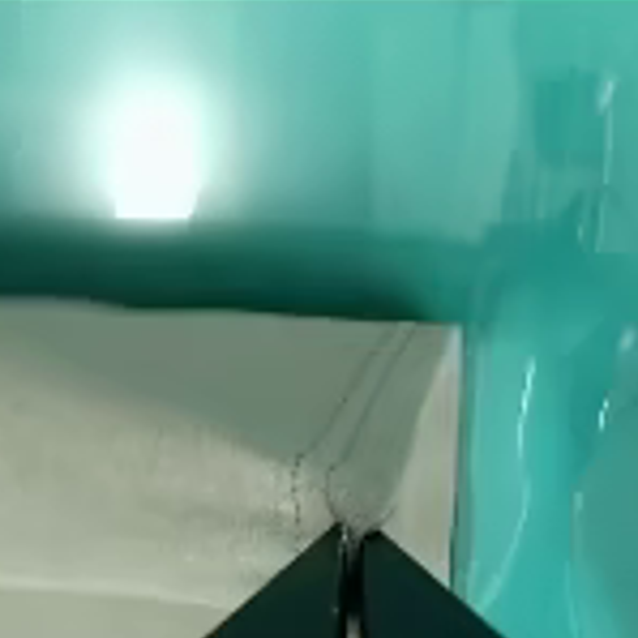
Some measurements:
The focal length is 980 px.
Measured in 3D, the distance from the point at column 550, row 49 to the point at column 160, row 177 is 13.5 cm.
Between the point at column 301, row 571 and the point at column 533, row 468, the object deeper in the scene is the point at column 533, row 468.
The distance separating the point at column 289, row 190 and the point at column 533, row 468 is roughly 12.8 cm.
Seen from the camera, the point at column 289, row 190 lies at a depth of 33.9 cm.
